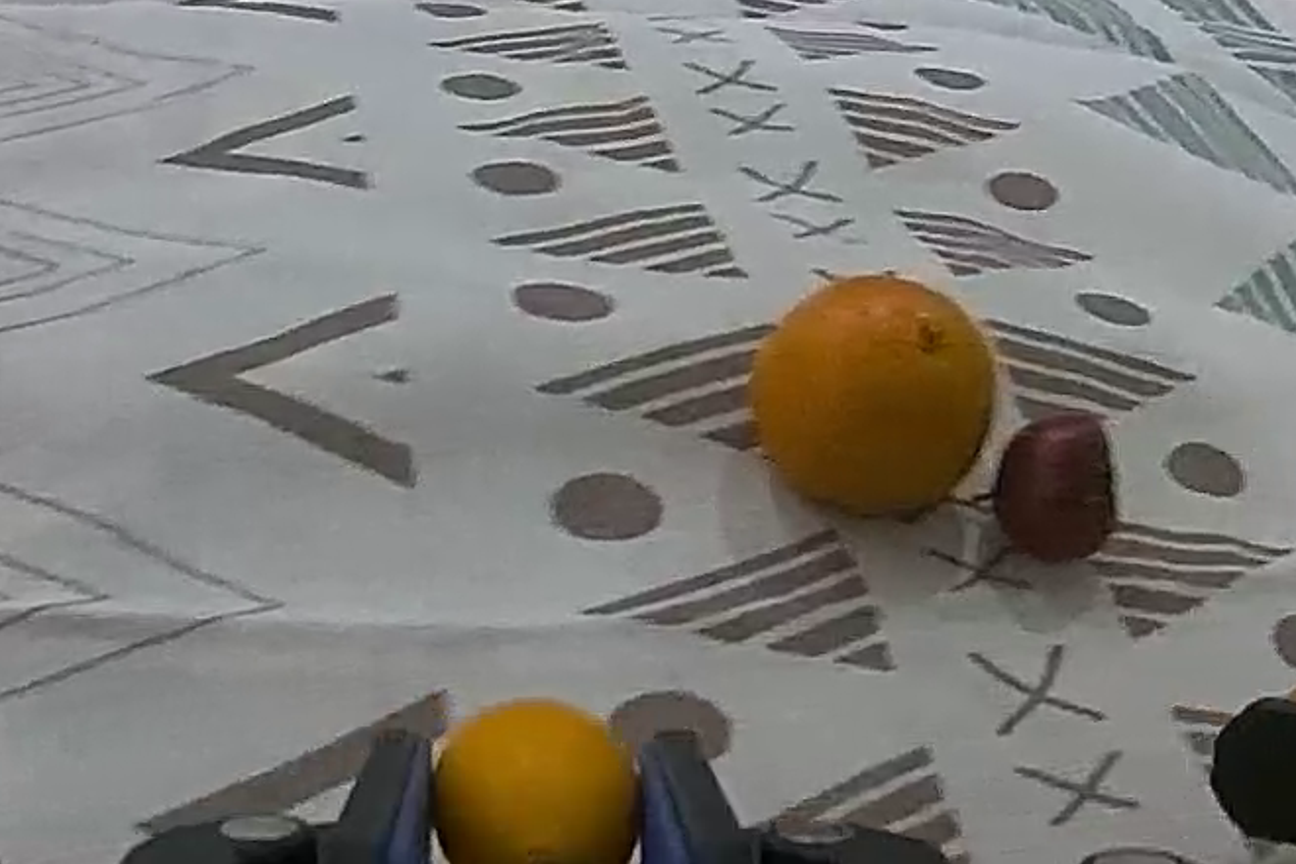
Prompt: For a 2 centimeters opening, is the large orange at pixel x=870, y=397 narrow enough? Yes or no?
Response: no

Prompt: How far apart, point to point, are the dark red fruit at pixel x=1055, y=478 and the large orange at pixel x=870, y=397? Use cm. Leave out the unit.
Response: 3.6

